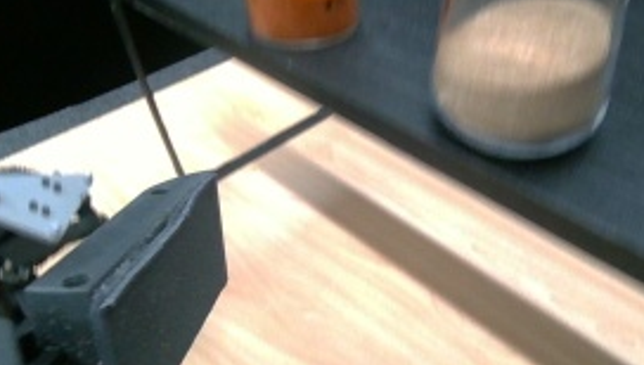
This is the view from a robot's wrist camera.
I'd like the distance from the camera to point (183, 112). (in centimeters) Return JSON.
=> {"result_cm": 54.7}
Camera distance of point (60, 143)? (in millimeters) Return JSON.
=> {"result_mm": 516}
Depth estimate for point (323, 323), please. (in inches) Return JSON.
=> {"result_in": 13.8}
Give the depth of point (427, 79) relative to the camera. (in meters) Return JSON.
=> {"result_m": 0.230}
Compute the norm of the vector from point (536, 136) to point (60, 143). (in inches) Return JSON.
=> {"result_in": 18.3}
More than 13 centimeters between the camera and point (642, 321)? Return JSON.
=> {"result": true}
